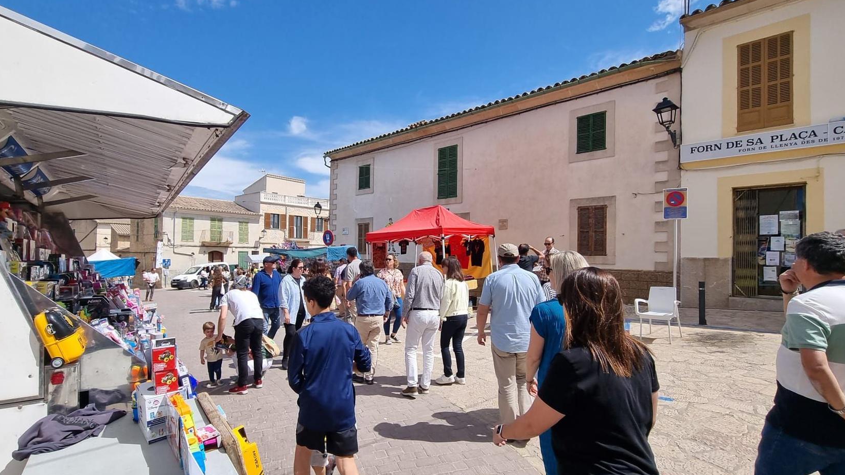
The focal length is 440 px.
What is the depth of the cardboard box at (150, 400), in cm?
281.1
